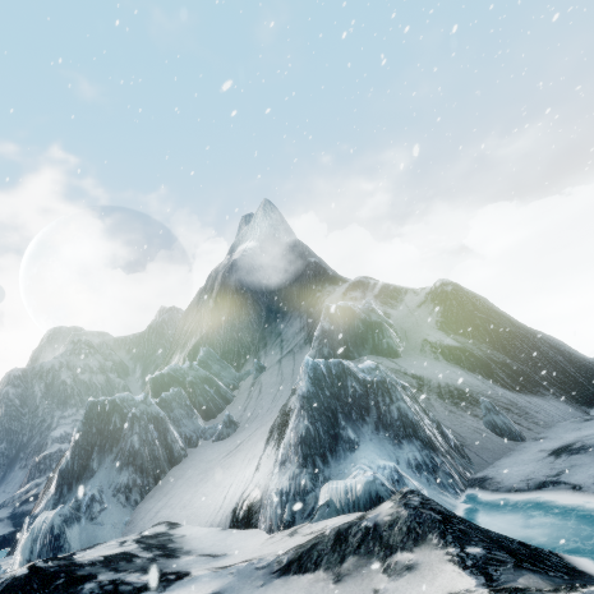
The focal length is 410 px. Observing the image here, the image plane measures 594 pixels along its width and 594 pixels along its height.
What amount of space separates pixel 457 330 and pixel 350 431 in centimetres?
1399

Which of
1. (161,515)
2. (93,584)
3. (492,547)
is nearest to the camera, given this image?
(492,547)

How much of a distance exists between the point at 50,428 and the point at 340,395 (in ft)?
181

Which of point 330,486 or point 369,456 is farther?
point 369,456

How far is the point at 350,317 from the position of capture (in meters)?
26.8

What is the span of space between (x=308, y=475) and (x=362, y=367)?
7.24m

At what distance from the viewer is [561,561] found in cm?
684

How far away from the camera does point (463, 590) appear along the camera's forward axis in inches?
217

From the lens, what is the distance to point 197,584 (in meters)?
8.51

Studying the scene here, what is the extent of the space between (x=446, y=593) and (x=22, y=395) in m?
71.2

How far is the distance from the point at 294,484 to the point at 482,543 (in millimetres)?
8309

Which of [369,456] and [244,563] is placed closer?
[244,563]

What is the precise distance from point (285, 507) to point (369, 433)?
4426 mm

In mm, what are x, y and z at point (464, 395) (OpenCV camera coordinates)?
(8139, 4911, 20400)

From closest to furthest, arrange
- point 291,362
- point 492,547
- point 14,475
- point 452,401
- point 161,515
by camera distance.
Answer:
point 492,547, point 161,515, point 452,401, point 291,362, point 14,475

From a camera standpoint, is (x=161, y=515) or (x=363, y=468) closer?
(x=363, y=468)

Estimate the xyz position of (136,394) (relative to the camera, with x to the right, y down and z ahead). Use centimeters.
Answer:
(-2710, 1656, 6648)

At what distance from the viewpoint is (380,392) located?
17346 mm

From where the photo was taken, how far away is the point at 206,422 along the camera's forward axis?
28609 millimetres

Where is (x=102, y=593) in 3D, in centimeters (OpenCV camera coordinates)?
(-430, 660, 856)

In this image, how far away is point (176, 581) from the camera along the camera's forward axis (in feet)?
29.0

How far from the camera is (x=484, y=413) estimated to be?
62.6 feet

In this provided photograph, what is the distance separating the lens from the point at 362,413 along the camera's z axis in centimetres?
1684
